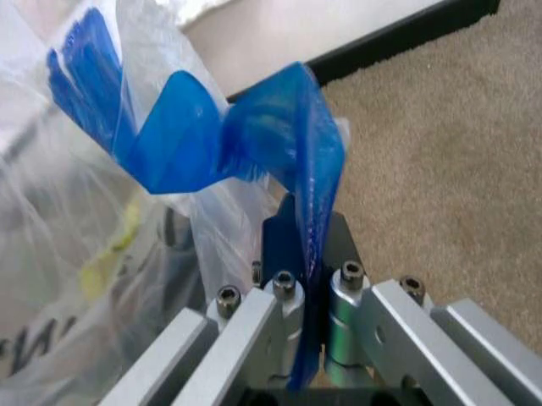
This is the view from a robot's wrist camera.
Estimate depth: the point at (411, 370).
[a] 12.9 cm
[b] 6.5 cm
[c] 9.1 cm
[b]
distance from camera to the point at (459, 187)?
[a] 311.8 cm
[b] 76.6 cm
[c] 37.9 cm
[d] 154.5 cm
[c]
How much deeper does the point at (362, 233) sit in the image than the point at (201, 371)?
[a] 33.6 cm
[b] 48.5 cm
[a]
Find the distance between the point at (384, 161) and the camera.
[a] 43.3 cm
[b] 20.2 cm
[a]
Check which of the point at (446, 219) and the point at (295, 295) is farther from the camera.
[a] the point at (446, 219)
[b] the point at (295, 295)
[a]
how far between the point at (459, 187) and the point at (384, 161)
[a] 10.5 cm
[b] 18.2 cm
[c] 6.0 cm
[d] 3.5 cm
[a]
